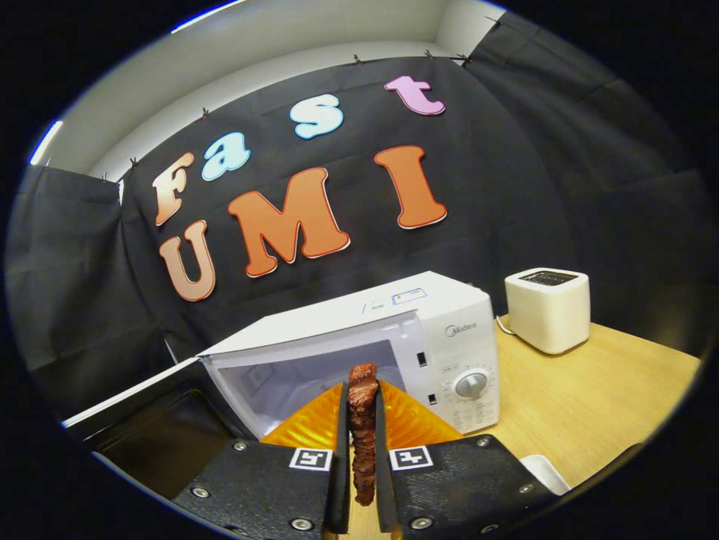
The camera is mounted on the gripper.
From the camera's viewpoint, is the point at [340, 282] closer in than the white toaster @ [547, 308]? No.
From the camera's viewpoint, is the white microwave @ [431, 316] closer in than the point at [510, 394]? Yes.
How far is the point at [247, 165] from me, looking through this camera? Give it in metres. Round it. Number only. 0.71
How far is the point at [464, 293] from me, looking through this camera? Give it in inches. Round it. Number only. 10
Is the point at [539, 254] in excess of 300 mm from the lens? Yes.
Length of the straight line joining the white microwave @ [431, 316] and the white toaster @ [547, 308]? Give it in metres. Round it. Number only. 0.31
